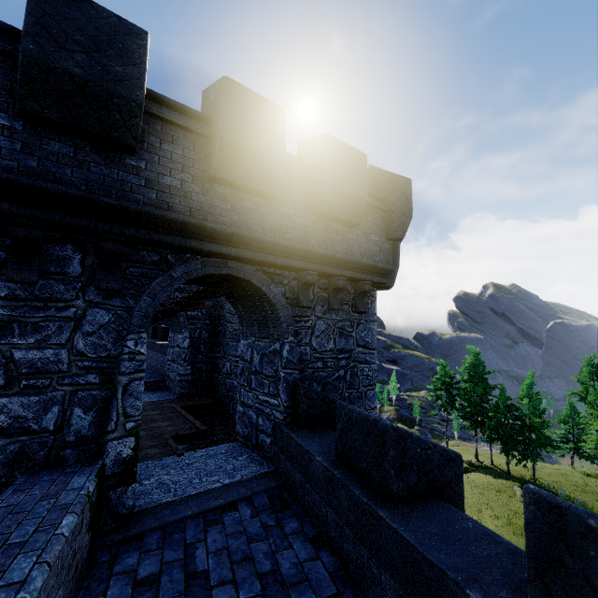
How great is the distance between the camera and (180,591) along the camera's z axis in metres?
3.51

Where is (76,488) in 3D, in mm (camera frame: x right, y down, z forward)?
(-2815, 2390, 3777)

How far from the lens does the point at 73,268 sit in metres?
4.62

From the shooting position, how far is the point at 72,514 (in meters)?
3.25

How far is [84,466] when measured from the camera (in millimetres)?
4359

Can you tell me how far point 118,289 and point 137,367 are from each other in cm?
131

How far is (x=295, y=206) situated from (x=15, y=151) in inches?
181

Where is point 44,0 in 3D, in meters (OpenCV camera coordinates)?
(-3.25, -3.81, 3.82)

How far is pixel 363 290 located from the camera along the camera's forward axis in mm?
8141

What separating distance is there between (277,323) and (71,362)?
382 centimetres

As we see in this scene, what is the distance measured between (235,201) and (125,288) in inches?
100

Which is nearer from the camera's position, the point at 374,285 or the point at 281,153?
the point at 281,153

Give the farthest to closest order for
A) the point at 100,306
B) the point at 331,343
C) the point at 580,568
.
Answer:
1. the point at 331,343
2. the point at 100,306
3. the point at 580,568

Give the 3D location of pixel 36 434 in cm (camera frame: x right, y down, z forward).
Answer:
(-371, 191, 423)

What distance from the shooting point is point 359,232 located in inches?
313

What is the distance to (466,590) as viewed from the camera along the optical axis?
2385 millimetres

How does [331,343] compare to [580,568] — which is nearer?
[580,568]

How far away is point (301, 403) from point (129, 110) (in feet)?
19.2

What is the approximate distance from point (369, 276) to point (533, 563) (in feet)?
21.6

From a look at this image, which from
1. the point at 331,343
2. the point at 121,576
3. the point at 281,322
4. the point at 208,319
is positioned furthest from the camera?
the point at 208,319

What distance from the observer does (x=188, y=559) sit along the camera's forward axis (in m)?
4.02

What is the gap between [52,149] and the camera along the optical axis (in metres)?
4.18

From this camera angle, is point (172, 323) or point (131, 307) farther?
point (172, 323)
